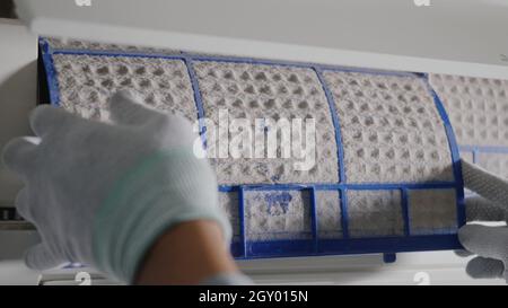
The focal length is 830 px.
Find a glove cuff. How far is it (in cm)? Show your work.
Pixel: (152, 209)
Edges: (94, 257), (207, 164)
Size in the image = sqrt((207 - 94)**2 + (257 - 164)**2) = 146 px
Physical size ~ 8.8 cm
Depth = focal length * physical size / size in the image = 830 * 8.8 / 146 = 50.0 cm
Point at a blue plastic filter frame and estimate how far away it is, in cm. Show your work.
Pixel: (314, 187)
Edges: (40, 45), (460, 245)
Size in the image = sqrt((460 - 40)**2 + (245 - 45)**2) = 465 px
Physical size ~ 41.5 cm
Depth = focal length * physical size / size in the image = 830 * 41.5 / 465 = 74.1 cm
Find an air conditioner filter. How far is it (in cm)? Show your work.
Pixel: (352, 154)
Edges: (41, 45), (461, 204)
Size in the image = sqrt((461 - 41)**2 + (204 - 45)**2) = 449 px
Physical size ~ 40.0 cm
Depth = focal length * physical size / size in the image = 830 * 40.0 / 449 = 73.9 cm
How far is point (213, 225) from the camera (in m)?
0.494
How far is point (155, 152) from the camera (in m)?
0.511
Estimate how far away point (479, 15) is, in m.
0.769
